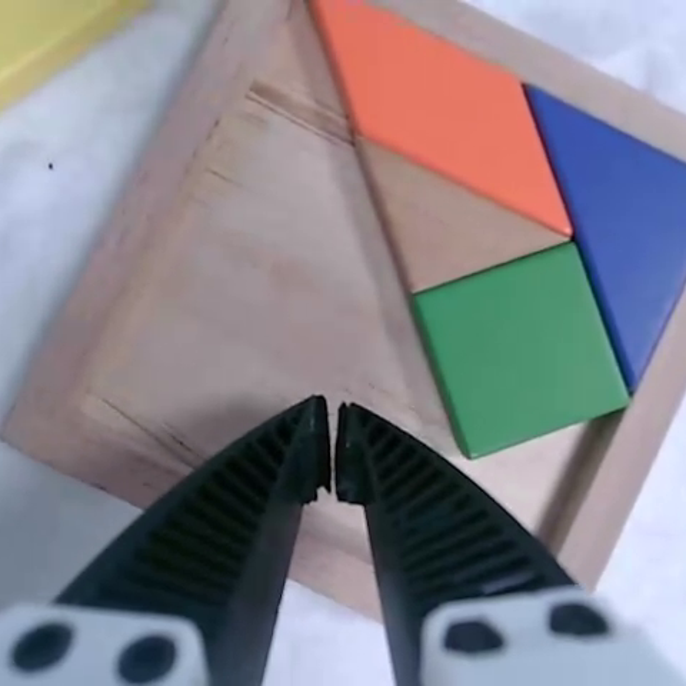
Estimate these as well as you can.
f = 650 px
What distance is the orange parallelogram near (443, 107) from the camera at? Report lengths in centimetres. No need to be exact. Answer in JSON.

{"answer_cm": 13}

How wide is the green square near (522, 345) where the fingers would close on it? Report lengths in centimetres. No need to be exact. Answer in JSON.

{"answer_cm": 3}

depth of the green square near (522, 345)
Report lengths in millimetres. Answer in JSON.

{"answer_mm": 130}

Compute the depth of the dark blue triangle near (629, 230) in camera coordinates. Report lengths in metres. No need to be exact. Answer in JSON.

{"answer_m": 0.13}

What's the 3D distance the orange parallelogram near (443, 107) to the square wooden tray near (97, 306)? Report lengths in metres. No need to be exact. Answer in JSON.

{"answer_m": 0.08}

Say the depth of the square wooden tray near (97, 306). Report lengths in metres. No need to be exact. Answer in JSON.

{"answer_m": 0.13}

